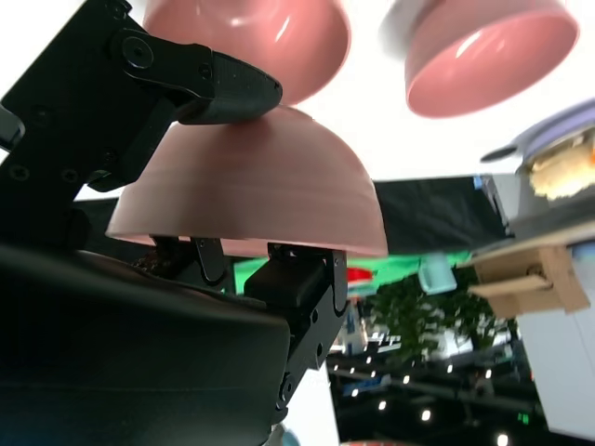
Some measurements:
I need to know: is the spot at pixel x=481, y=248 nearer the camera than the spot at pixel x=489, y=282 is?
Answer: Yes.
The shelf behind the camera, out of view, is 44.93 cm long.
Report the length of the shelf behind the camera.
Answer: The shelf behind the camera is 44.93 cm long.
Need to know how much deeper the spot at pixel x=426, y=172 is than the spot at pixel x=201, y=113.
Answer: 522 mm.
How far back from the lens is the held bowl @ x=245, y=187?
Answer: 113 mm.
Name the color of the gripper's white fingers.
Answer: The fingers are black, not white.
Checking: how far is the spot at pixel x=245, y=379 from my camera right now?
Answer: 79 mm.
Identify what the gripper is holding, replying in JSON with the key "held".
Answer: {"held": "pink bowl"}
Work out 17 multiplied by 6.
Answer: 17 multiplied by 6 is 102.
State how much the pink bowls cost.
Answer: Can't tell from the photo.
